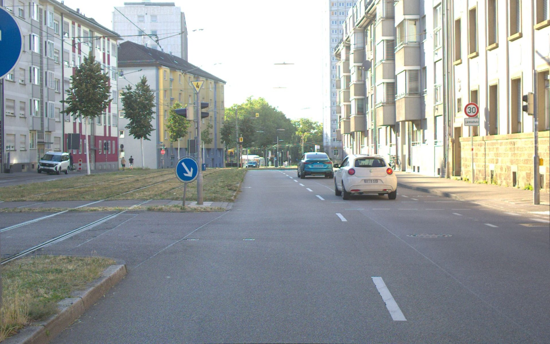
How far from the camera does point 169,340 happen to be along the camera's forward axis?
786 cm

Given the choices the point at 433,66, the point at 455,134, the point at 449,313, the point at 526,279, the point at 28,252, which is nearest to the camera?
the point at 449,313

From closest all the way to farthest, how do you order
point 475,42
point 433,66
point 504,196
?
point 504,196
point 475,42
point 433,66

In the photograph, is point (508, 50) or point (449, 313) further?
point (508, 50)

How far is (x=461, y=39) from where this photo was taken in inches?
1776

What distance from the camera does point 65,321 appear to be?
7.55 meters

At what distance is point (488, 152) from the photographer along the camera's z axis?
39568 mm

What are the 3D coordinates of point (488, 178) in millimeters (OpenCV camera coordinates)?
(8687, 383, 39636)

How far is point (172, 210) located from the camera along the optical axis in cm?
2380

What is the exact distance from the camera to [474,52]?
4203cm

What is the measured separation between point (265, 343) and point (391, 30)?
186 ft

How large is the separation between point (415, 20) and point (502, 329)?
46364 mm

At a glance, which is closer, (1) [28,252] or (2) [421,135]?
(1) [28,252]

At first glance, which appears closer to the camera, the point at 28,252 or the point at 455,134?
the point at 28,252

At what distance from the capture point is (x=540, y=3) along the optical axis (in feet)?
105

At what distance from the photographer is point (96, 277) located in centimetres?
1040

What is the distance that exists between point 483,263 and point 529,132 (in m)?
22.5

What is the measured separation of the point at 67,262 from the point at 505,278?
5.42m

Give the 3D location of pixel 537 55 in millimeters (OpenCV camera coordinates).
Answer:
(8764, -3722, 32582)

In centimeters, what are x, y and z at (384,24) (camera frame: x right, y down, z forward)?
(750, -961, 6602)

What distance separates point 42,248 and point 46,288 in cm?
476

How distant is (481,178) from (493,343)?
111 feet

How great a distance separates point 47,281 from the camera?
10.2 metres
